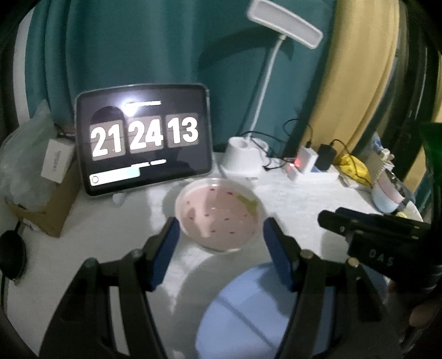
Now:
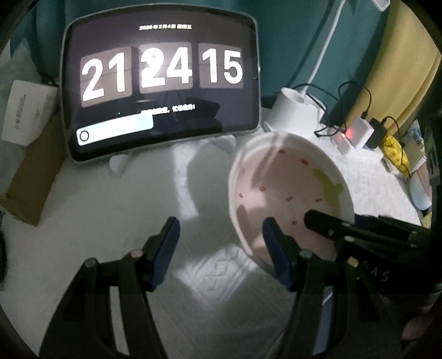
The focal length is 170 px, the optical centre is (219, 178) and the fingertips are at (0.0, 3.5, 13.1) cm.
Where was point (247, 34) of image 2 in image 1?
[200, 101]
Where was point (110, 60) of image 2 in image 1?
[109, 129]
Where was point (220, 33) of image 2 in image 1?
[180, 104]
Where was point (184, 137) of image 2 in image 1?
[161, 181]
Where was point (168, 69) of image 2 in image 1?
[146, 136]
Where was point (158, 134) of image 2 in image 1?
[143, 180]
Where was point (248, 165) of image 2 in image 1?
[190, 199]
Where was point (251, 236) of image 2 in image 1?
[201, 241]
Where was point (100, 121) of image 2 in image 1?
[105, 170]
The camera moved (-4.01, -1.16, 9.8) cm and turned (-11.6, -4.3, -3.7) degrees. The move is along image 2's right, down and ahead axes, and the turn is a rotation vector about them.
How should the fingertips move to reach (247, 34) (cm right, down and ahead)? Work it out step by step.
Same point in image 1: (200, 101)
Lens distortion: too large to triangulate
Depth ≈ 16.4 cm
Right of the camera ≈ 3.7 cm
Down from the camera ≈ -19.1 cm
Offset = (right, down, depth) - fingertips = (3.7, -19.1, 16.4) - (0.0, 3.5, 13.1) = (3.7, -22.6, 3.3) cm
Between the fingers? no
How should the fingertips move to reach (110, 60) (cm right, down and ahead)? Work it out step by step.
Same point in image 1: (109, 129)
Lens distortion: too large to triangulate
Depth ≈ 11.5 cm
Right of the camera ≈ -11.3 cm
Down from the camera ≈ -12.2 cm
Offset = (right, down, depth) - fingertips = (-11.3, -12.2, 11.5) - (0.0, 3.5, 13.1) = (-11.3, -15.7, -1.6) cm
Between the fingers? no
